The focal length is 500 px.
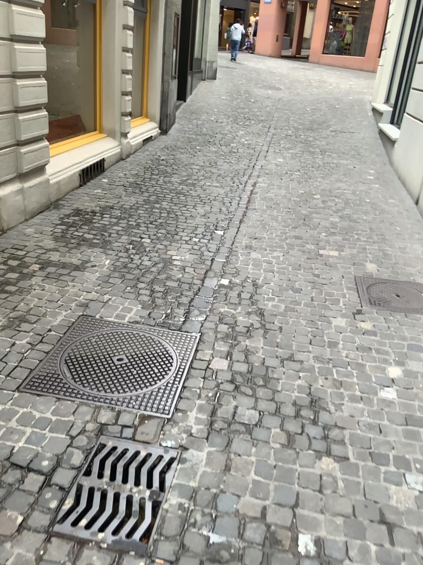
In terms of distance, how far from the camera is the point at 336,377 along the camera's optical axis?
2834mm

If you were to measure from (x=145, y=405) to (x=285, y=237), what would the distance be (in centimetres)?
274

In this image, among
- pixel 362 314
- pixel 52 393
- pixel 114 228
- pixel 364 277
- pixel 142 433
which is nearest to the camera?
pixel 142 433

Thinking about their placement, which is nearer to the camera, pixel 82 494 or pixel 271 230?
pixel 82 494

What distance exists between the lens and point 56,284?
11.8 ft

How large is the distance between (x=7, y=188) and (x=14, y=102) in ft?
2.42

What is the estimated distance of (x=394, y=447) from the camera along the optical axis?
2347 millimetres

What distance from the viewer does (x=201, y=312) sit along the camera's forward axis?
11.3 ft

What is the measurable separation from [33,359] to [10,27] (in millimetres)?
2938

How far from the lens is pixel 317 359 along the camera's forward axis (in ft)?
9.82

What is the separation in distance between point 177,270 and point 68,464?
2.09 metres

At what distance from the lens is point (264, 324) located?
3338 mm

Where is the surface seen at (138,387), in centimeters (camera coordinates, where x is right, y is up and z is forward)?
(-39, -56, 264)

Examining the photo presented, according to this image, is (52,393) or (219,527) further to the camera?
(52,393)

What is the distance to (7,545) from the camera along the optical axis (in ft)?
5.76

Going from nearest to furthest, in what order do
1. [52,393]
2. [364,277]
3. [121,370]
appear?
[52,393]
[121,370]
[364,277]

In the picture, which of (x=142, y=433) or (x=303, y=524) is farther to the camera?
(x=142, y=433)

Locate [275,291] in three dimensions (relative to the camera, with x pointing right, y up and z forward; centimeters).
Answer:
(49, -7, 379)

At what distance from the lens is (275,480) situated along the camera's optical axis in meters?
2.12

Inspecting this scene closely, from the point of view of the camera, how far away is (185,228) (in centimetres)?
481

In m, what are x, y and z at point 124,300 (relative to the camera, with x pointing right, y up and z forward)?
(-0.61, -0.13, 3.48)

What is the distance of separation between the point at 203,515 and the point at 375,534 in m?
0.67

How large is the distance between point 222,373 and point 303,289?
4.28ft
